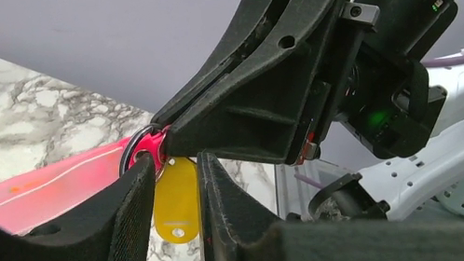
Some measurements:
Q: Suppose the frame were flipped horizontally; would the yellow key at pixel (x=176, y=190) then be leftward of the pink elongated key tag at pixel (x=27, y=199)?
A: yes B: no
A: A
Q: If the yellow key at pixel (x=176, y=190) is nudged a bit to the right in the camera view, does the horizontal gap between it and the pink elongated key tag at pixel (x=27, y=199) shrink?
A: no B: yes
A: A
